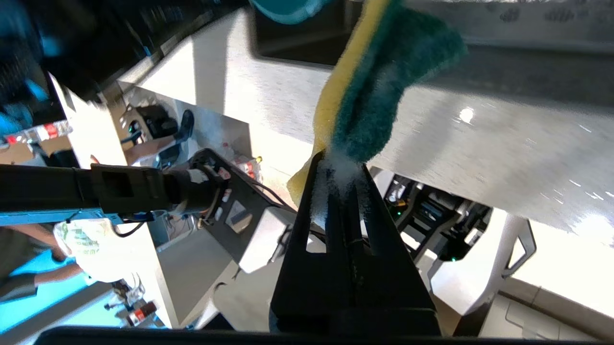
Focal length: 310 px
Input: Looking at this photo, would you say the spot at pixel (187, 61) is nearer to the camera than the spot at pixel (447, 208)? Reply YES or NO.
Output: YES
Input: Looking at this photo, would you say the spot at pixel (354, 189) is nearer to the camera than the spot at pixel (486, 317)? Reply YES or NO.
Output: YES
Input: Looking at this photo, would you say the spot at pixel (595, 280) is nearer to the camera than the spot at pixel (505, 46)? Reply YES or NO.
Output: NO
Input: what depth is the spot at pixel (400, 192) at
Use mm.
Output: about 1121 millimeters
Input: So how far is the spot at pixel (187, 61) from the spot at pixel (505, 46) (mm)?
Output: about 487 millimeters
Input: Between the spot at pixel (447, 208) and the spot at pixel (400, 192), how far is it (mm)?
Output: about 165 millimeters
